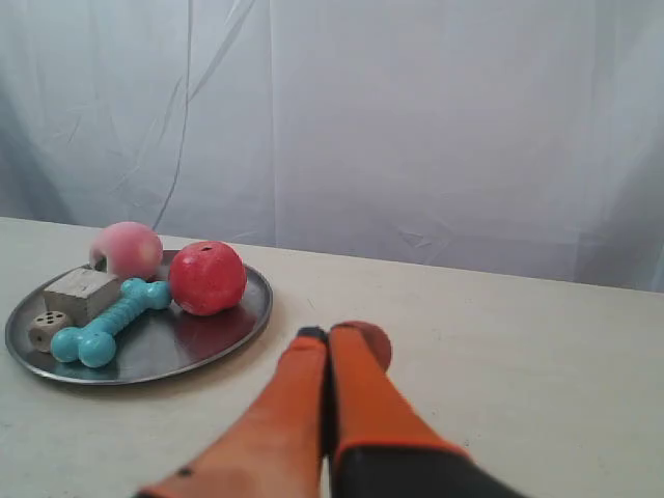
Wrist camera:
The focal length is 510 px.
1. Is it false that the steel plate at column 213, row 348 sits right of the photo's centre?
yes
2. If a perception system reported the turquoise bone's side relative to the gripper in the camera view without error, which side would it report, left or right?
left
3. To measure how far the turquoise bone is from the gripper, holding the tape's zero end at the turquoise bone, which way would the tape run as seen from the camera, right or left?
right
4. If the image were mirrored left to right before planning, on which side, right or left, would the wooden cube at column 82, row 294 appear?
right
